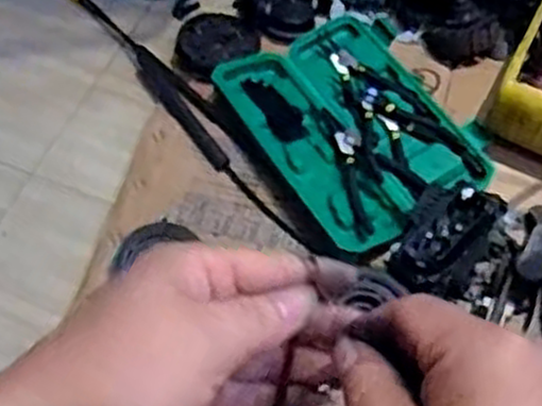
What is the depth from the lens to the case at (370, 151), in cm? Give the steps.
Edge pixels: (241, 57), (388, 246)
Actual span across the view ≈ 27.6 cm
Apparent span = √((388 − 241)² + (246 − 57)²) = 239 px
Focal length ≈ 820 px
Depth = focal length × actual span / apparent span = 820 × 27.6 / 239 = 94.7 cm
